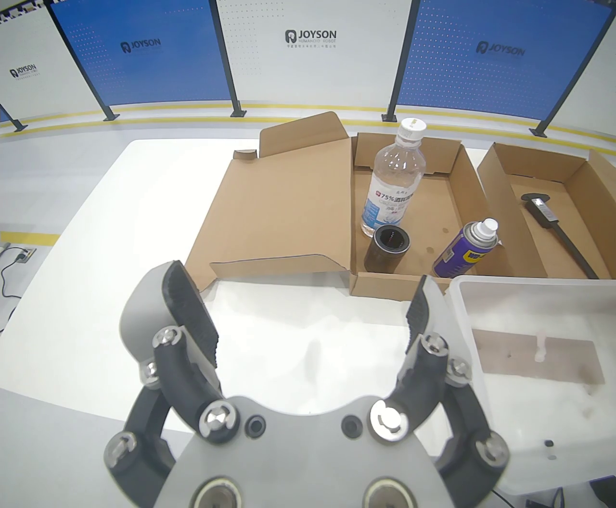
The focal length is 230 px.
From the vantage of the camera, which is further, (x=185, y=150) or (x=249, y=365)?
(x=185, y=150)

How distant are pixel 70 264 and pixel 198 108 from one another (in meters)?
2.590

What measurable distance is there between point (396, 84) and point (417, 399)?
100.68 inches

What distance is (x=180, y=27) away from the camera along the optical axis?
1730 millimetres

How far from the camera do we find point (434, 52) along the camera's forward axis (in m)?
1.693

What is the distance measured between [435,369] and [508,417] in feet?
1.053

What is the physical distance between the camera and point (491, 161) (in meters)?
0.432

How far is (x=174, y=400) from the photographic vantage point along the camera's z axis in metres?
0.067

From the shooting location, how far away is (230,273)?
12.84 inches

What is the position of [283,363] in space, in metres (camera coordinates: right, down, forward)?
(-0.026, 0.132, 0.304)

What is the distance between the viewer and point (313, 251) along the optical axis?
1.071 feet

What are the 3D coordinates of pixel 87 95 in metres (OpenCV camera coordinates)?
(-2.343, -1.834, 2.275)

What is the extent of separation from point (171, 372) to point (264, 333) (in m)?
0.261

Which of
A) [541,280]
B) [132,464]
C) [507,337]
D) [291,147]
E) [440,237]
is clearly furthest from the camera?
[291,147]

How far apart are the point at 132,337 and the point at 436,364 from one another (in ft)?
0.374

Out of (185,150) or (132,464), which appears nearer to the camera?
(132,464)

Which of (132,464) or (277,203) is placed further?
(277,203)

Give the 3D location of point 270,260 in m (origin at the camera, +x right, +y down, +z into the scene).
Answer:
(-0.040, -0.003, 0.289)

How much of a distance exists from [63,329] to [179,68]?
2.644m

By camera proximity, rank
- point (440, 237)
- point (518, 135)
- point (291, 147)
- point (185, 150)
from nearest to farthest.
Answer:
point (440, 237) → point (291, 147) → point (185, 150) → point (518, 135)

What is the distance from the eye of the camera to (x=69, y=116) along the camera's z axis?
2.498 meters

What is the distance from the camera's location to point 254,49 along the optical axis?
72.19 inches

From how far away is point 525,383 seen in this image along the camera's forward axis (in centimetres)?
27.8
